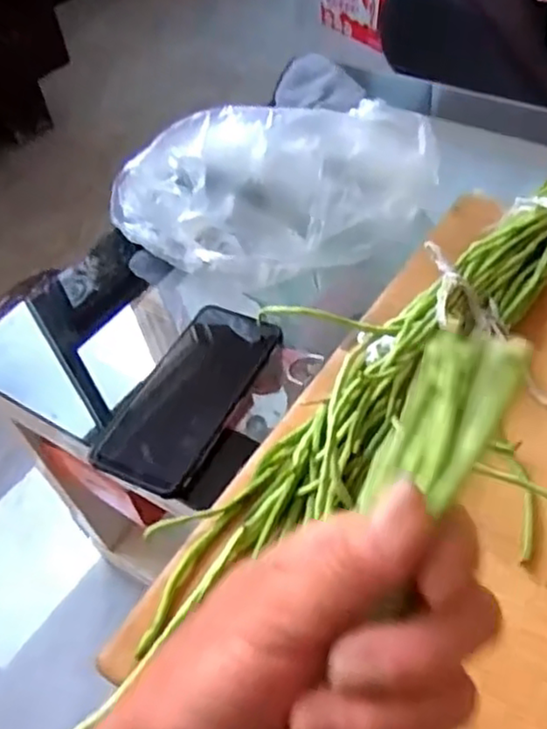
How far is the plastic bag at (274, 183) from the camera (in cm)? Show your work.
Edge pixels: (109, 199), (436, 185)
Real size ≈ 28.8 cm
Size in the image = √((436 − 109)² + (199 − 185)²) = 327 px
Focal length ≈ 680 px
Depth = focal length × real size / size in the image = 680 × 28.8 / 327 = 59.9 cm
